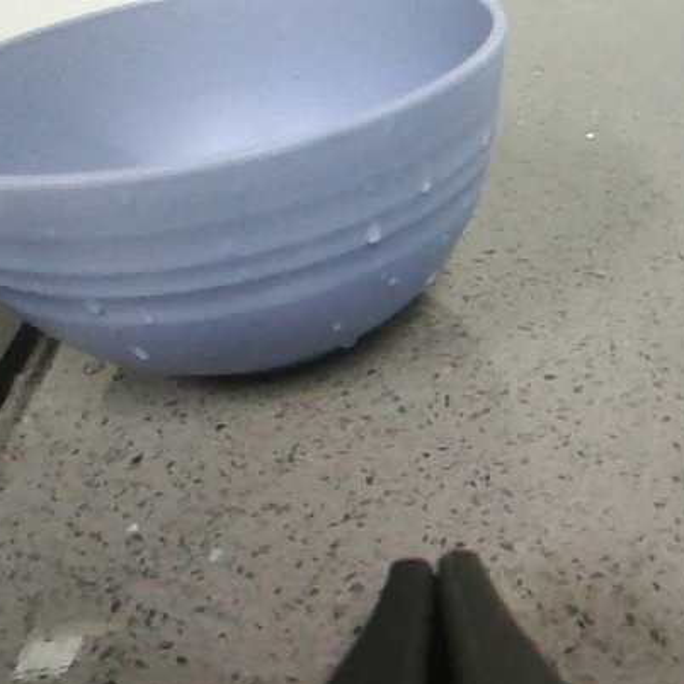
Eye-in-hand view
Query: Shift needed to aim at the light blue bowl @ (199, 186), excluding any forward motion?
Result: left: 0.043 metres, up: 0.053 metres
Query: how far ahead along the gripper direction is the light blue bowl
Result: 0.054 metres
